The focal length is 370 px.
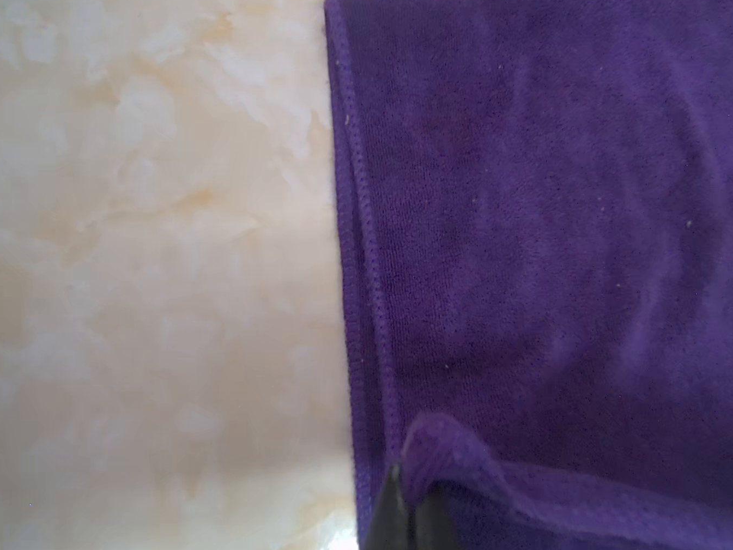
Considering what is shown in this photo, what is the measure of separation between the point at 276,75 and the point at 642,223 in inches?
6.66

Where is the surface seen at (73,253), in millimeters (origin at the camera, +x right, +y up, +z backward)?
(-117, 8, -163)

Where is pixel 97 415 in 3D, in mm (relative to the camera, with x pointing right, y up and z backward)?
(-104, -51, -156)

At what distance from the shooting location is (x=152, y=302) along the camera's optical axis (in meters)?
0.16

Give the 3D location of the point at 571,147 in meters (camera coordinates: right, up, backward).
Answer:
(0.089, 0.051, -0.149)

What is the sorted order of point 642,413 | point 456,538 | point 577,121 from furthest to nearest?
point 577,121 → point 642,413 → point 456,538

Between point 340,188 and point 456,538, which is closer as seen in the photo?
point 456,538

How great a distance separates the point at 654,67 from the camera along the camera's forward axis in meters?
0.15

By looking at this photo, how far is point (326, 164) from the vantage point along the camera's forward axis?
16.2 cm

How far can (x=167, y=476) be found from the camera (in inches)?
6.02

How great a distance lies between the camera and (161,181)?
16.5 centimetres

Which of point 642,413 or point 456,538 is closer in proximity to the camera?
point 456,538

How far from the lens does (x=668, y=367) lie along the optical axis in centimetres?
13.0

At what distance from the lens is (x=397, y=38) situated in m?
0.16

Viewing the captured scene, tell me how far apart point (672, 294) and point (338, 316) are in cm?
13.7

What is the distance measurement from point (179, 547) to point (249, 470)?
0.04 m

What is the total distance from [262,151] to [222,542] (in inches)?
5.83

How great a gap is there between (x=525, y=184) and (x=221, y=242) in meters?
0.13

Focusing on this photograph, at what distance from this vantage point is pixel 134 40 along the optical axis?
0.562ft

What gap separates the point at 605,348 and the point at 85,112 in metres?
0.23

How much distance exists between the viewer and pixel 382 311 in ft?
0.49

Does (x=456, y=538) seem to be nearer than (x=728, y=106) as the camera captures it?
Yes

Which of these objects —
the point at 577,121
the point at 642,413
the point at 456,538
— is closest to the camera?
the point at 456,538
